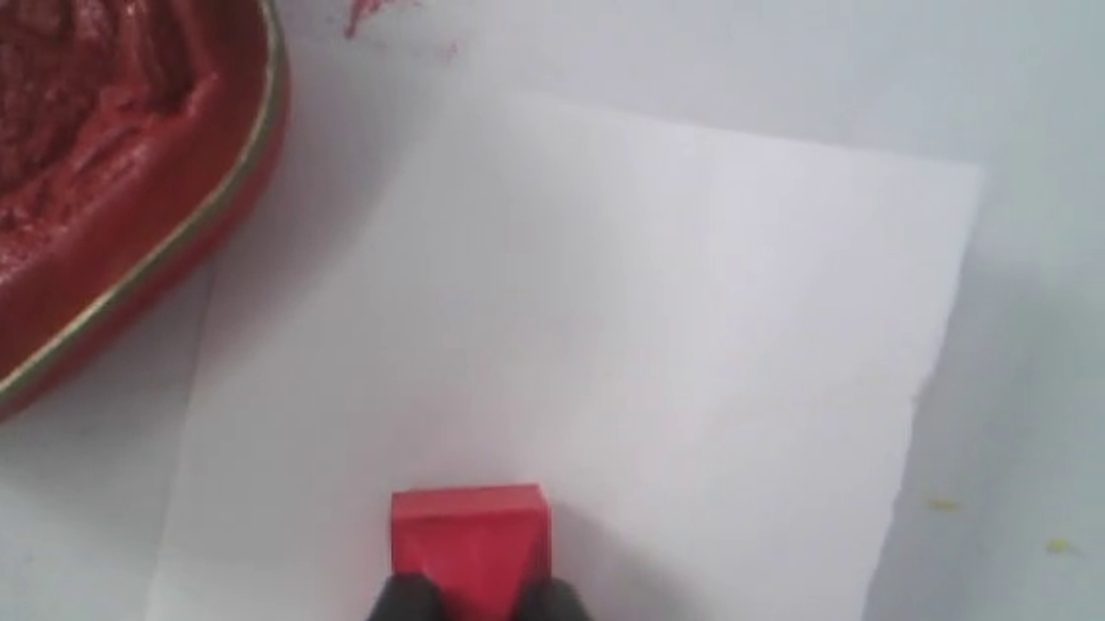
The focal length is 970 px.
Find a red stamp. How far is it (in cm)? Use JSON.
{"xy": [471, 540], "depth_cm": 11.8}
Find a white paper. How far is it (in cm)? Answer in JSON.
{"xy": [671, 337], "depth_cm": 15.4}
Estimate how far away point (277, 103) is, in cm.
13.2
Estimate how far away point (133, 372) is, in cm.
14.7
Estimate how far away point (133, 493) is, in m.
0.15
